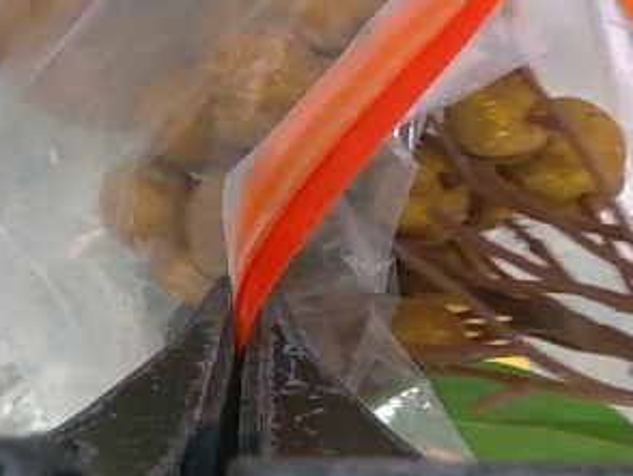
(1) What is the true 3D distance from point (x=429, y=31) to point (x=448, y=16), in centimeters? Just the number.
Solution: 0.3
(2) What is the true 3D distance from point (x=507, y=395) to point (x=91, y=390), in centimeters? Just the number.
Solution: 19.7
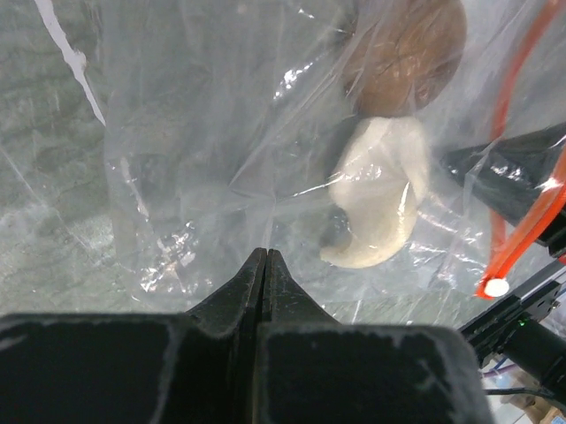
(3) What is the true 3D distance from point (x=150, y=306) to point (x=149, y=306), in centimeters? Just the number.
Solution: 0.1
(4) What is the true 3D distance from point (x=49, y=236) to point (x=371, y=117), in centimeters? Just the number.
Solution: 17.4
